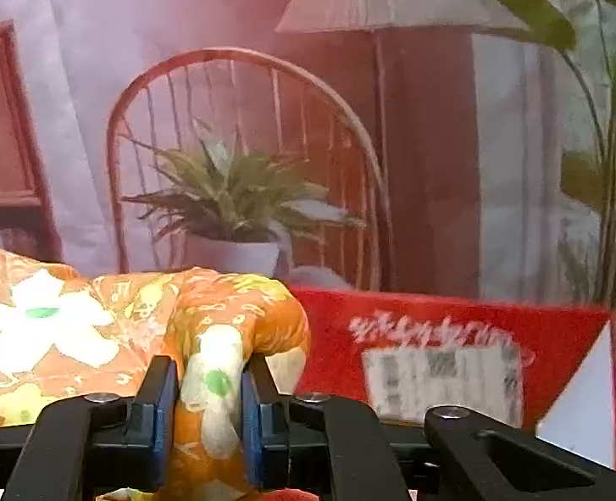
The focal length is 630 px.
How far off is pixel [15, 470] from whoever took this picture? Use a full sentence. Pixel [15, 470] is at a depth of 2.7 in.
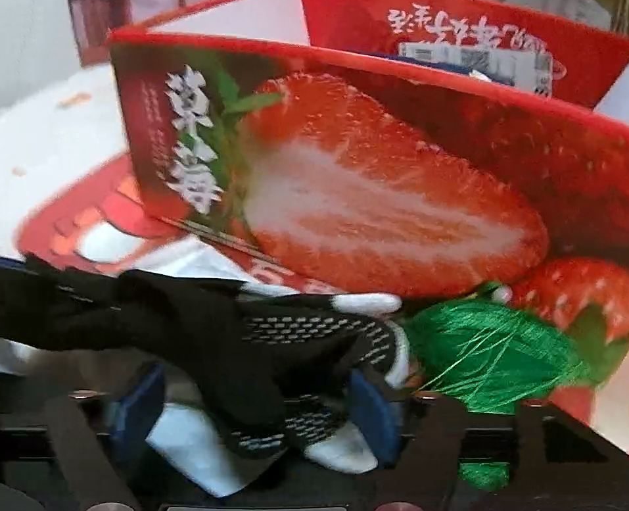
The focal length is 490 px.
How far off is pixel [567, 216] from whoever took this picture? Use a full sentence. Pixel [567, 216] is at a depth of 7.2 in.
